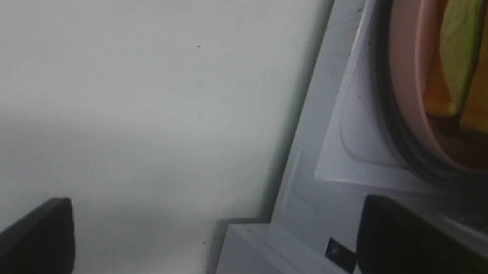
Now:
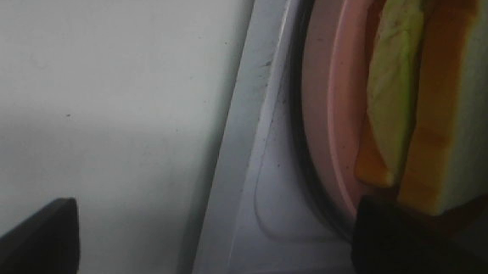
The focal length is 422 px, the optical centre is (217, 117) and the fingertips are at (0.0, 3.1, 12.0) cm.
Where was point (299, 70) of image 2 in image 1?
[388, 13]
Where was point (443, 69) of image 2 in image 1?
out of view
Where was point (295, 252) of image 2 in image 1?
[370, 171]
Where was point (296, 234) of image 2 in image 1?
[370, 157]
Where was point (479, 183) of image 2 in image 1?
out of view
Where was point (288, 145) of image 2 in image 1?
[369, 80]
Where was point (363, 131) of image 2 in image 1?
[431, 72]
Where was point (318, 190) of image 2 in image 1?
[391, 120]
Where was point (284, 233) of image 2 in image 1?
[361, 155]
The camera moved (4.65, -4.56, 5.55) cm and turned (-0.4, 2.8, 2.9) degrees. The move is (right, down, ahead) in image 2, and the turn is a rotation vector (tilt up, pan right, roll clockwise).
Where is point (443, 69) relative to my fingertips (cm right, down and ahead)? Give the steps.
In image 1: out of view, so can't triangulate
Depth by eye ≈ 20.2 cm
Right of the camera ≈ 10.7 cm
Down from the camera ≈ -2.2 cm
From the fingertips = (right, down, depth) - fingertips = (10.7, -2.2, 20.2) - (0.0, 3.1, 12.0) = (10.7, -5.3, 8.2) cm
Between the fingers? no
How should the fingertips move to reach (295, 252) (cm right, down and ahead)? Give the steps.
In image 1: (370, 171)
Lens distortion: small
Corrected for the turn = (370, 171) rotated by (0.4, -2.8, -2.9) degrees = (349, 160)
Disparity in y = 160 - 252 = -92 px
Pixels from centre = 160 - 117 = 43 px
Depth = (focal length · move down - pixels from centre · move ahead) / disparity = (422 · (-4.56) - 43 · 5.55) / (-92) = (-1924.32 - 238.65) / (-92) = -2162.97 / (-92) = 23.5 cm
Right of the camera = (x - centre x) · depth / focal length = (295 - 217) · 23.5 / 422 = 4.3 cm
Down from the camera = (y - centre y) · depth / focal length = (252 - 117) · 23.5 / 422 = 7.5 cm
From the fingertips = (right, down, depth) - fingertips = (4.3, 7.5, 23.5) - (0.0, 3.1, 12.0) = (4.3, 4.4, 11.5) cm
Between the fingers? no
